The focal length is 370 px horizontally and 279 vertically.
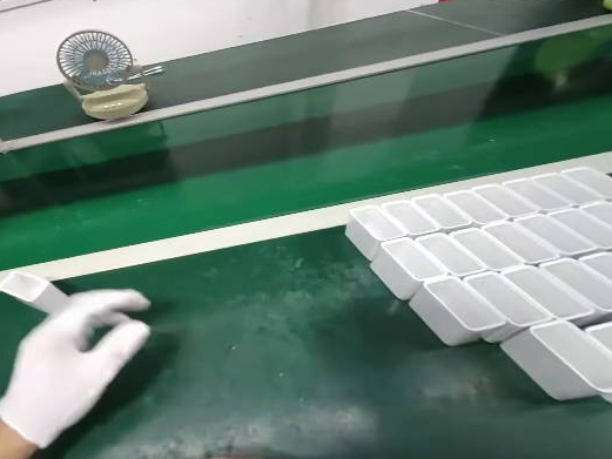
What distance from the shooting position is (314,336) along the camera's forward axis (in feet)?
1.312

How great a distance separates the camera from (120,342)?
0.266m

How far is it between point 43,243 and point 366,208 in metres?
0.443

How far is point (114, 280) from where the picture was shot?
1.383 feet

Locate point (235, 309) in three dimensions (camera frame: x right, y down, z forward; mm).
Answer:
(-75, 113, 410)

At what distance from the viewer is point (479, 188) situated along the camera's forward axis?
1.627 feet

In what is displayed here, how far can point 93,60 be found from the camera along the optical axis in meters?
0.592

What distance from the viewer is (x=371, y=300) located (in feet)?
1.438

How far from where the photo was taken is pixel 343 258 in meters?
0.474

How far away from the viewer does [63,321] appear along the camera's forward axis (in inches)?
10.22

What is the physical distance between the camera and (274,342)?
0.390 m

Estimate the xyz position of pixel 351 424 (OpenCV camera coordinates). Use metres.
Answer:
(0.028, 0.204, 0.354)

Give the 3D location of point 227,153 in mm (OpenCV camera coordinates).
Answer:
(-298, -397, 1434)
